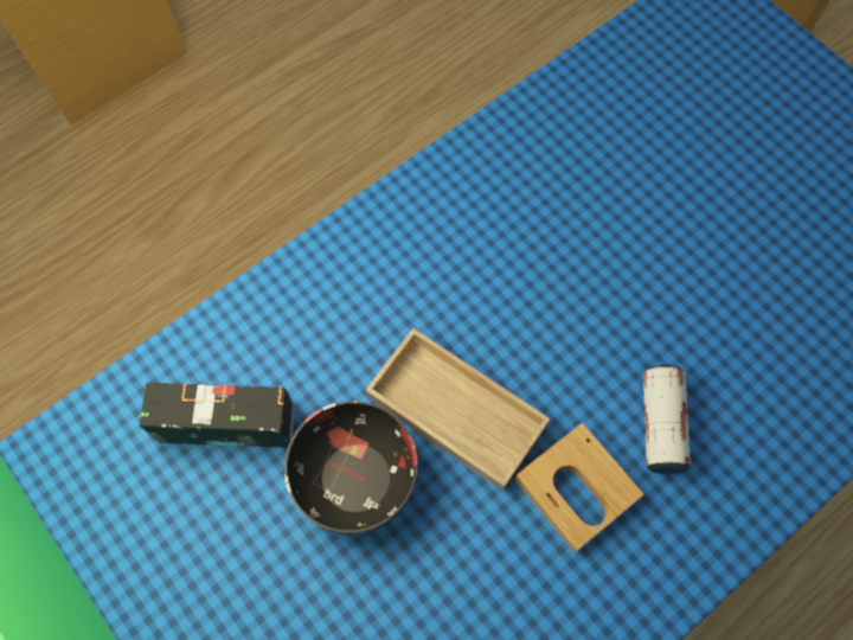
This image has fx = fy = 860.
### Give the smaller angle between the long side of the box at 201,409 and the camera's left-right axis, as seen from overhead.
2°

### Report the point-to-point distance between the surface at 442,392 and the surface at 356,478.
16.0 cm

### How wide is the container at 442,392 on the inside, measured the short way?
9.5 cm

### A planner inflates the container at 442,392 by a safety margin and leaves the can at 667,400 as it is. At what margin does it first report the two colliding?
12.5 cm

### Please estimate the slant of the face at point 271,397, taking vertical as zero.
90°

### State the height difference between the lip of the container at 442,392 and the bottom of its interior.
3.1 cm

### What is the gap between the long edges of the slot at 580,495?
4.0 cm

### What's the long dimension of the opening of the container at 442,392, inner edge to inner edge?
20.5 cm

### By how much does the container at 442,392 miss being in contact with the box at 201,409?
9.7 cm

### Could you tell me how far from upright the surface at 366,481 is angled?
90°

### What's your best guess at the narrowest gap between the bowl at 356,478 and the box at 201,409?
1.5 cm

